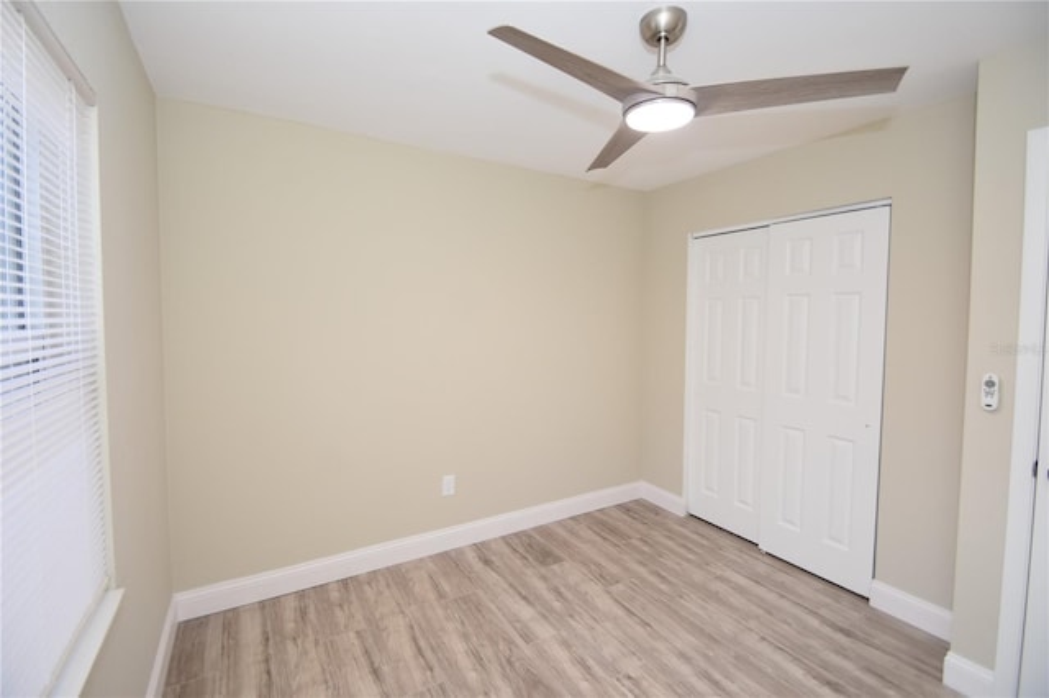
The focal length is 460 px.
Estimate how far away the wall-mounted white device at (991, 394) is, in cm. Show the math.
Edge pixels: (991, 373), (989, 412)
True span ≈ 15.6 cm
Span in pixels = √((991 - 989)² + (412 - 373)²) = 39 px
Distance = focal length · true span / span in pixels = 460 · 15.6 / 39 = 184.0 cm
